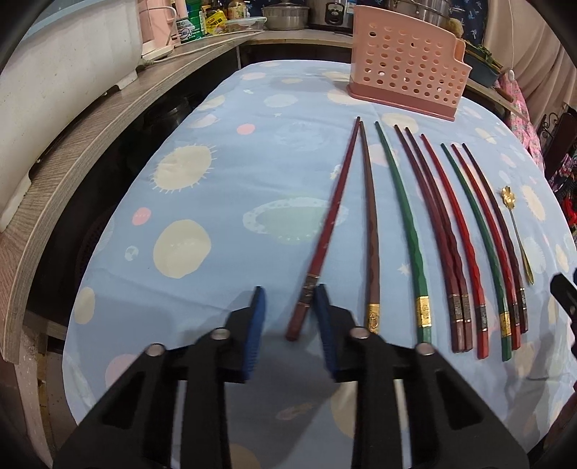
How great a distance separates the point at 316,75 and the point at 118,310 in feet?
1.408

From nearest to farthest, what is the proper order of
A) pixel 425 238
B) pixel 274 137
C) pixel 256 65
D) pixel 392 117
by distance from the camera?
1. pixel 425 238
2. pixel 274 137
3. pixel 392 117
4. pixel 256 65

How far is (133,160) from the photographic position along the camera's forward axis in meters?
0.447

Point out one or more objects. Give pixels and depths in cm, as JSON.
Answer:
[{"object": "table", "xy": [216, 151], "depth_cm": 20.0}, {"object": "brown chopstick", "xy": [369, 230], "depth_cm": 14.9}, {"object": "pink holder", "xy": [406, 83], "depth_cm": 22.6}]

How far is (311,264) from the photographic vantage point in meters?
0.137

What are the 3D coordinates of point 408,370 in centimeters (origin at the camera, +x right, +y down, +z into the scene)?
(4.3, 5.0, 6.1)

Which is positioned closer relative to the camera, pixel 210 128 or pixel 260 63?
pixel 210 128

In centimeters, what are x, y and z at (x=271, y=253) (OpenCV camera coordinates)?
(-1.2, 1.3, 14.3)

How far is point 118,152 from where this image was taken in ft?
1.394

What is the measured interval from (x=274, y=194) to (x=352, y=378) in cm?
13.6

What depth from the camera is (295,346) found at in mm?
112

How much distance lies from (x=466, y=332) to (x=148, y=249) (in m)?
0.236

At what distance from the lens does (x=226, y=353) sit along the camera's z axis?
7.1 centimetres

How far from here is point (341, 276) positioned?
0.436ft

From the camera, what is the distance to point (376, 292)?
12.5 cm

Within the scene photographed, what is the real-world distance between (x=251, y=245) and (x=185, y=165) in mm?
116

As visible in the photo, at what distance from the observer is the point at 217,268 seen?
0.137 meters

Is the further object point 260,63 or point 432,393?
point 260,63
